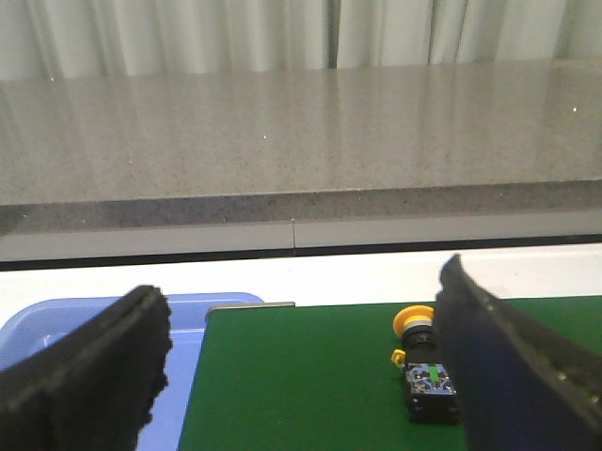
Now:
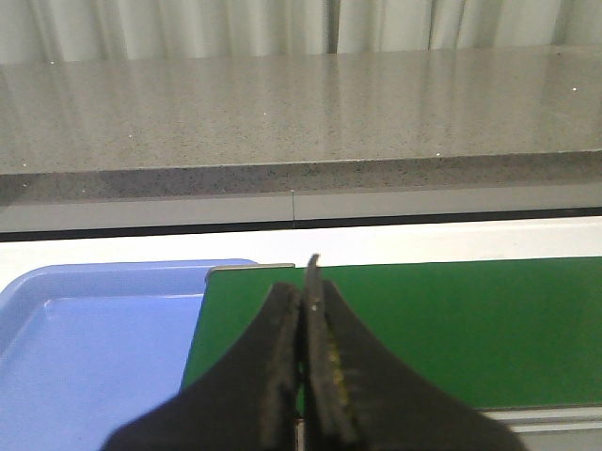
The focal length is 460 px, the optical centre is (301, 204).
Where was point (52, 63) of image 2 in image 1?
[52, 80]
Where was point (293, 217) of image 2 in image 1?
[294, 245]
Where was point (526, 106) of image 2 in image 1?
[526, 129]
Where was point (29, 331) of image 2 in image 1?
hidden
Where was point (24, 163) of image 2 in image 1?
[24, 193]
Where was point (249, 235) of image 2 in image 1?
[250, 263]
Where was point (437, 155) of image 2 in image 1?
[438, 184]
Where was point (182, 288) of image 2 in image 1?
[182, 323]
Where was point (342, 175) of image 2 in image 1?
[343, 204]
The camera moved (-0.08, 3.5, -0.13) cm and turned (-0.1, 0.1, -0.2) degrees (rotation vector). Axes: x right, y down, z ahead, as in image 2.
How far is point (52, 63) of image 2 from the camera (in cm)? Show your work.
In image 1: (52, 80)
Lens distortion: small
Corrected for the turn = (52, 80) rotated by (0.1, -0.1, 0.2) degrees = (51, 78)
Parallax in y = 78 − 63 = 15 px
Pixels from centre = 78 − 204 = -126 px
Depth = (focal length × move down − pixels from centre × move ahead) ÷ parallax = (460 × 3.5 − (-126) × (-0.13)) ÷ 15 = (1610 − 16.38) ÷ 15 = 1593.62 ÷ 15 = 106.2 cm
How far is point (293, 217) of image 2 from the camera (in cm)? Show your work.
In image 1: (294, 245)
Lens distortion: small
Corrected for the turn = (294, 245) rotated by (0.1, -0.1, 0.2) degrees = (293, 244)
Parallax in y = 244 − 217 = 27 px
Pixels from centre = 244 − 204 = 40 px
Depth = (focal length × move down − pixels from centre × move ahead) ÷ parallax = (460 × 3.5 − 40 × (-0.13)) ÷ 27 = (1610 − (-5.2)) ÷ 27 = 1615.2 ÷ 27 = 59.8 cm
